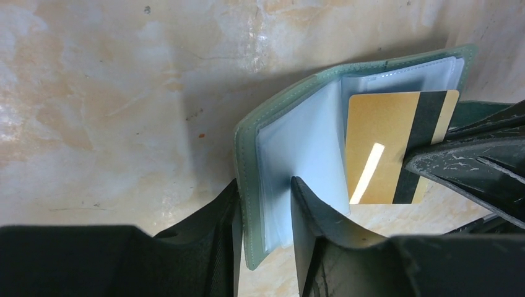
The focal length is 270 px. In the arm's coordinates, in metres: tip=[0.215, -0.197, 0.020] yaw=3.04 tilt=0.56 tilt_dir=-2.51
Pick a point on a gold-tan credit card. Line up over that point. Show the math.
Gold-tan credit card: at (383, 148)
Spot straight below the gripper: (266, 183)
Error right in the image ~ 0.070 m
Error up in the image ~ 0.012 m
Image right, in the arm's axes = (cos(yaw), sin(yaw)) = (cos(3.04), sin(3.04)) = (-0.995, 0.101)
Image up, in the arm's axes = (-sin(yaw), cos(yaw)) = (-0.101, -0.995)
Move = error right * image right + error up * image up = 0.070 * (-0.995, 0.101) + 0.012 * (-0.101, -0.995) = (-0.071, -0.005) m
Target = tip + move = (0.215, -0.197) + (-0.071, -0.005) = (0.144, -0.202) m
Length of the move = sqrt((-0.071)**2 + (-0.005)**2) = 0.071 m
Lined up already (within 0.02 m)? 0.071 >= 0.02, so no
